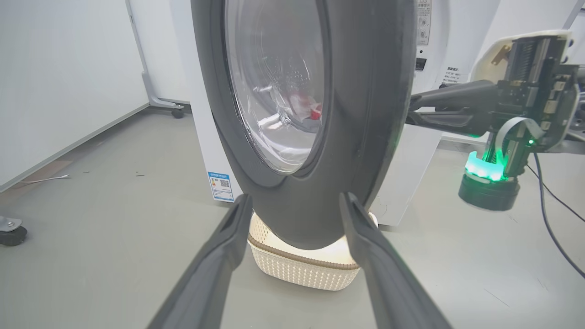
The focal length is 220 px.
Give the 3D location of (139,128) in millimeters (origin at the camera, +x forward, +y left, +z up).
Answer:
(1131, 785, 254)

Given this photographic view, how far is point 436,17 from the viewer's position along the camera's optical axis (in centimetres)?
36.6

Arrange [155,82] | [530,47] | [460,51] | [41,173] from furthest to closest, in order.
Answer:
[155,82]
[41,173]
[460,51]
[530,47]

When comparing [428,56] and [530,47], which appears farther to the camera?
[428,56]

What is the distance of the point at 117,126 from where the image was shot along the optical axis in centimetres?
113.2

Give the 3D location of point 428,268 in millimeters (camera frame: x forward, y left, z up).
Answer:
(597, -367, -246)

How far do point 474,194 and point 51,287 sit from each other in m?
0.807

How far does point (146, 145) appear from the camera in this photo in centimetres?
100.8

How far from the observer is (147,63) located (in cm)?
112.3

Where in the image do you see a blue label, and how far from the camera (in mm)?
(220, 184), 668 mm

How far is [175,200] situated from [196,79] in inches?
16.99

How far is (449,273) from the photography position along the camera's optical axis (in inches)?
23.13

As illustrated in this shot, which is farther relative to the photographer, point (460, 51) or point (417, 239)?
point (417, 239)

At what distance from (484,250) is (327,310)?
20.80 inches

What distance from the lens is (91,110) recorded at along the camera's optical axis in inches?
35.95

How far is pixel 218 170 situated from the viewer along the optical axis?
2.084 feet

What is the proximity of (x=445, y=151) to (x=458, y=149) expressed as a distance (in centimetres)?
8.2

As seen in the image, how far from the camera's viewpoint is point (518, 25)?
770mm
